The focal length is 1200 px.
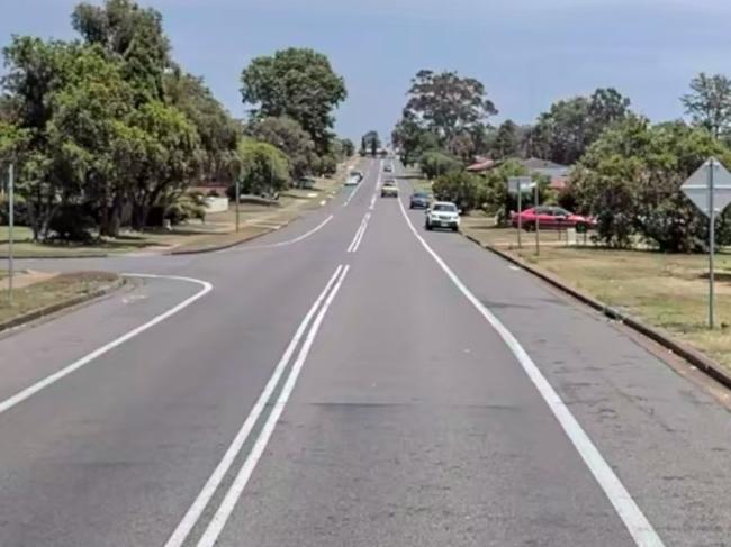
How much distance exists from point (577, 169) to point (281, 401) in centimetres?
4377

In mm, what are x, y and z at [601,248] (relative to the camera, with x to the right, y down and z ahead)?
(9805, -1030, 50125)

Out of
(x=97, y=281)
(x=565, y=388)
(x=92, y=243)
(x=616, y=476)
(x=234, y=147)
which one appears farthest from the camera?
(x=234, y=147)

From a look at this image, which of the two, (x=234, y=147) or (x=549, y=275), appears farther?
(x=234, y=147)

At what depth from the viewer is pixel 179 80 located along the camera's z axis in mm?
60156

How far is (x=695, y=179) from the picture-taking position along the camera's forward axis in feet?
60.7

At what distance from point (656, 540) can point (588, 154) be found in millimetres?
49524

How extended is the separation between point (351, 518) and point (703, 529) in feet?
6.92

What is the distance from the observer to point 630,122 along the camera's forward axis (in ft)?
179

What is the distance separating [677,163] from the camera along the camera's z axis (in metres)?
48.0

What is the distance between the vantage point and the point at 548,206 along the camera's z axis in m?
76.9

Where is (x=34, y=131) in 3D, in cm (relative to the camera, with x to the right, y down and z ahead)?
(-1282, -549, 4662)

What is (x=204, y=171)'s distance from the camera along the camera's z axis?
62344 millimetres

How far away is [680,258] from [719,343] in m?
27.7

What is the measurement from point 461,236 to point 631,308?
41818 millimetres

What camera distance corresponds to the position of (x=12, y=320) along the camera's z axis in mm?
19578

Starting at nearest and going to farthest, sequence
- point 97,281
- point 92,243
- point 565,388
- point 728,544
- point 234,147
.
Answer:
point 728,544
point 565,388
point 97,281
point 92,243
point 234,147

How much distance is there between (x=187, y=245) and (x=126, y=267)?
13.7 metres

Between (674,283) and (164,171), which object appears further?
(164,171)

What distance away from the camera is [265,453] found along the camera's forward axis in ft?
31.0

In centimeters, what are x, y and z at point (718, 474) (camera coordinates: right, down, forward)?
(257, 147, 877)

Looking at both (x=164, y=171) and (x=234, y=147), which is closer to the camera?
(x=164, y=171)

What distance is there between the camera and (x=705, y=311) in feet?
71.4
